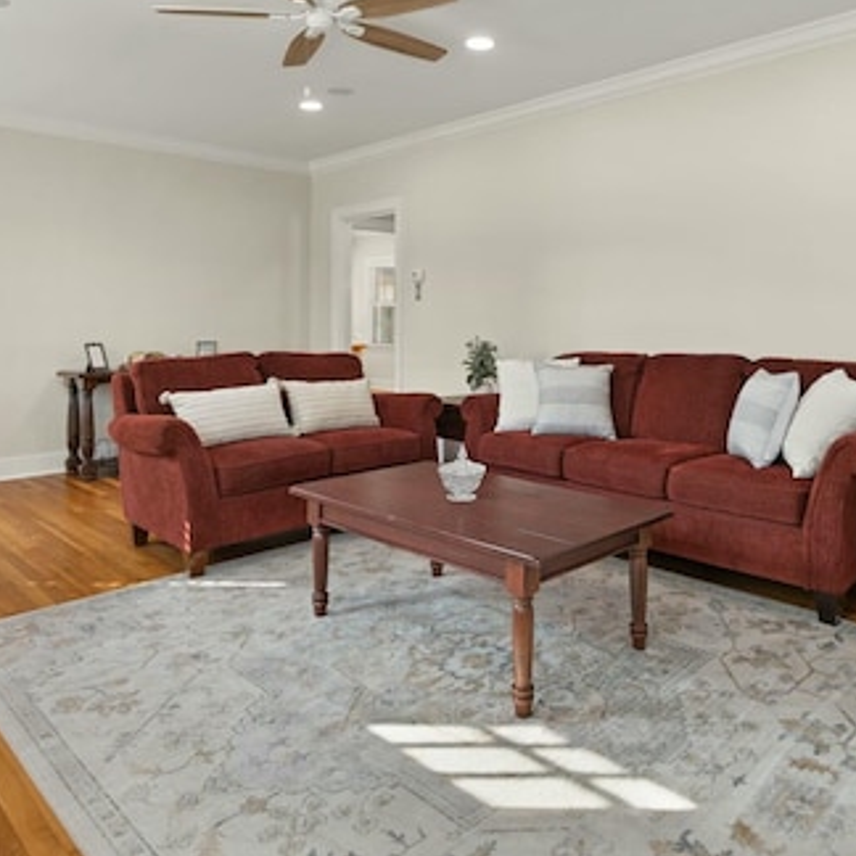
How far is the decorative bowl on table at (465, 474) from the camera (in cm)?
285.4
